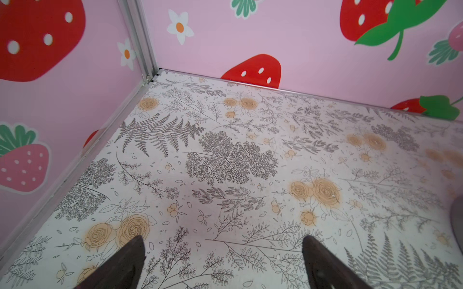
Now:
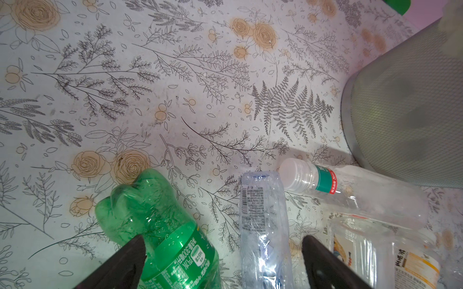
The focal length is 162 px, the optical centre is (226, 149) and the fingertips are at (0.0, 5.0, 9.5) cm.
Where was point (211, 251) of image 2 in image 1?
out of view
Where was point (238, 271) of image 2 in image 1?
out of view
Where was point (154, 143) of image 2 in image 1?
out of view
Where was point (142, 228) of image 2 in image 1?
out of view
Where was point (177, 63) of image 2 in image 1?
[248, 250]
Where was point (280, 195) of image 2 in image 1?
out of view
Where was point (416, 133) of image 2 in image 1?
out of view
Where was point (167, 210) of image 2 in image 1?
out of view
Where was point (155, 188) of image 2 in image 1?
out of view
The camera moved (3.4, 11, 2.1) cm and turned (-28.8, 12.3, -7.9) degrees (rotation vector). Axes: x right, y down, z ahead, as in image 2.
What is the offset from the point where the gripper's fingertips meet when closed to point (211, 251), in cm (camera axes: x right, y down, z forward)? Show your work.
Same point in image 1: out of view, so can't triangulate
Estimated depth ≈ 15.1 cm
Right of the camera ≈ -1.4 cm
Down from the camera ≈ 8.9 cm
From the fingertips = (right, down, depth) - fingertips = (-1.4, 8.9, 15.1) - (0.0, 5.0, 9.5) = (-1.4, 3.9, 5.6) cm
Would the fingertips close on that exact spot? no
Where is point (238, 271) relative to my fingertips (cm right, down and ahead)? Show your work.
Same point in image 1: out of view, so can't triangulate
Estimated depth ≈ 20.0 cm
Right of the camera ≈ 1.6 cm
Down from the camera ≈ 14.1 cm
From the fingertips = (right, down, depth) - fingertips = (1.6, 14.1, 20.0) - (0.0, 5.0, 9.5) = (1.6, 9.1, 10.5) cm
Would the fingertips close on that exact spot? no
